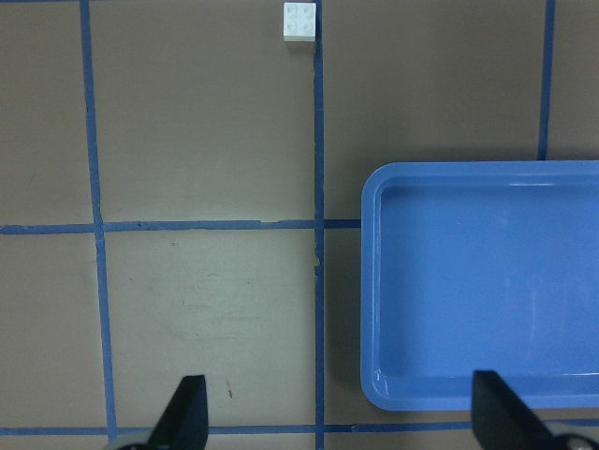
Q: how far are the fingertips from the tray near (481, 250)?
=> 366 millimetres, roughly.
